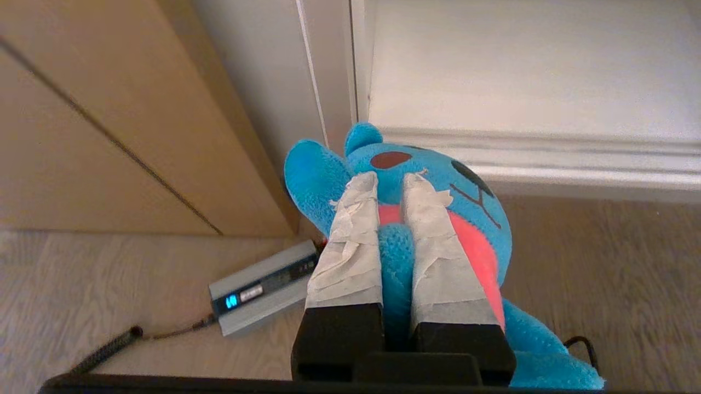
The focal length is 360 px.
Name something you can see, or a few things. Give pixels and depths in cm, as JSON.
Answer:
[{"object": "wooden floor", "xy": [603, 284], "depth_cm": 67.6}]

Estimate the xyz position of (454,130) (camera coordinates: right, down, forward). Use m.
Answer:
(0.218, -0.150, 0.751)

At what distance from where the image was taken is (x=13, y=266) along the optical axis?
76.9 centimetres

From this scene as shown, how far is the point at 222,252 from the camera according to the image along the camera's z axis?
0.748m

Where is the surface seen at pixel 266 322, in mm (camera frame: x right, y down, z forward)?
(-163, 233, 680)

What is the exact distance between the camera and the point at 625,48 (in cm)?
81.7

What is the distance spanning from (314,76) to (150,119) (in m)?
0.214

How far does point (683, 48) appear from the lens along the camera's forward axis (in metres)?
0.805

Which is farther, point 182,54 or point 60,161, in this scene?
point 60,161

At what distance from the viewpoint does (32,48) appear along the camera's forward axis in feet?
1.032

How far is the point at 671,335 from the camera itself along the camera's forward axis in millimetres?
633

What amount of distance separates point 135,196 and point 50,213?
24.2cm

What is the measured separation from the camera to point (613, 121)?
0.738 meters

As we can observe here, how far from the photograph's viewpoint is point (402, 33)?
0.875m

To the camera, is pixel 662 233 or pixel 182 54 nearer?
pixel 182 54

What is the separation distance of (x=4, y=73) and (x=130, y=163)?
16.3cm

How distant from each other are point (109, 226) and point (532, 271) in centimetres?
86.5

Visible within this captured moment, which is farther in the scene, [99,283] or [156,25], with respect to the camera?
[99,283]
